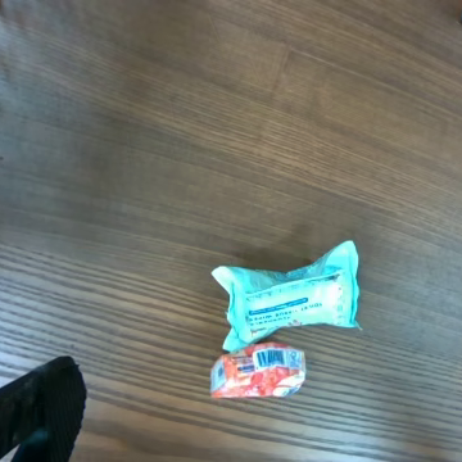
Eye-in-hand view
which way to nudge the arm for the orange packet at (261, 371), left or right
In the photo, the orange packet at (261, 371) is found to the left of the gripper.
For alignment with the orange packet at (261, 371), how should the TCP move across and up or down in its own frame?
To line the gripper up with the orange packet at (261, 371) in its own frame, it should move 2.5 cm left and 17.2 cm down.
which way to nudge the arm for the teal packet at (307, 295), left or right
In the photo, the teal packet at (307, 295) is found to the right of the gripper.
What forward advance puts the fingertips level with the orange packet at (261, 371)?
To be level with the orange packet at (261, 371), the gripper must still advance 17.7 cm.
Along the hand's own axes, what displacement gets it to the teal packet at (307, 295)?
Using the gripper's own axes, the move from the fingertips to the teal packet at (307, 295) is 1.2 cm right, 12.2 cm down and 20.8 cm forward.
